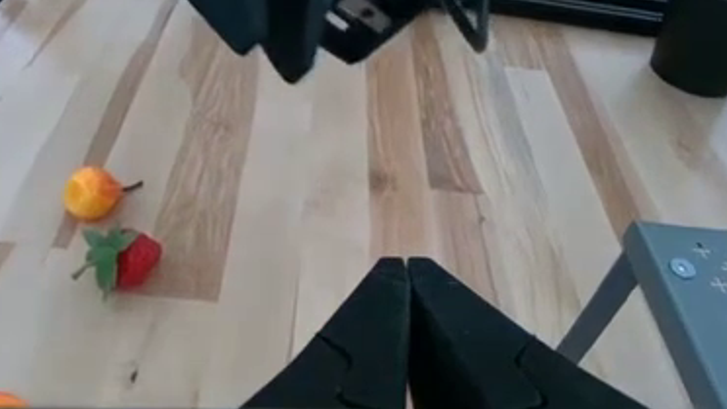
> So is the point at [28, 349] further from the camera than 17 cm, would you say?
Yes
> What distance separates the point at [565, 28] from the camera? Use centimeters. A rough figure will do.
About 68 cm
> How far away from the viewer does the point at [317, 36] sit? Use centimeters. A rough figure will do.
About 22 cm
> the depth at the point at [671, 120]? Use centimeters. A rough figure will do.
About 58 cm
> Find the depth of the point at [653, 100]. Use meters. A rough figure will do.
About 0.60 m
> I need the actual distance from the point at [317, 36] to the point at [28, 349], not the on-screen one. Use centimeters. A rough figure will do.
About 22 cm
